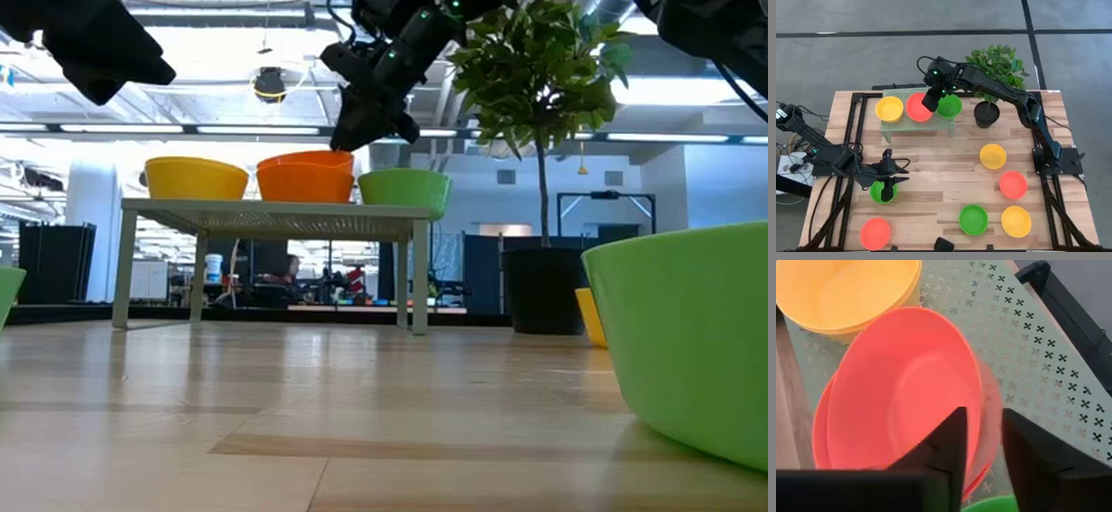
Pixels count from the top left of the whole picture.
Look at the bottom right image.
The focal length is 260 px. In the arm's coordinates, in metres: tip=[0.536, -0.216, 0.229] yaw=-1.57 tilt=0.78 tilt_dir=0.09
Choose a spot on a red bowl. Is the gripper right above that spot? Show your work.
Red bowl: at (903, 387)
Where the gripper would land: (986, 448)
Error right in the picture ≈ -0.060 m
Error up in the picture ≈ 0.042 m
Picture right, in the arm's axes = (cos(yaw), sin(yaw)) = (cos(-1.57), sin(-1.57)) = (0.001, -1.000)
Picture up, in the arm's axes = (-sin(yaw), cos(yaw)) = (1.000, 0.001)
Move = error right × picture right + error up × picture up = -0.060 × (0.001, -1.000) + 0.042 × (1.000, 0.001) = (0.042, 0.060) m
Target = tip + move = (0.536, -0.216) + (0.042, 0.060) = (0.578, -0.156) m
Length of the move = √(0.042² + 0.060²) = 0.073 m
Lined up (within 0.02 m)? 0.073 ≥ 0.02, so no
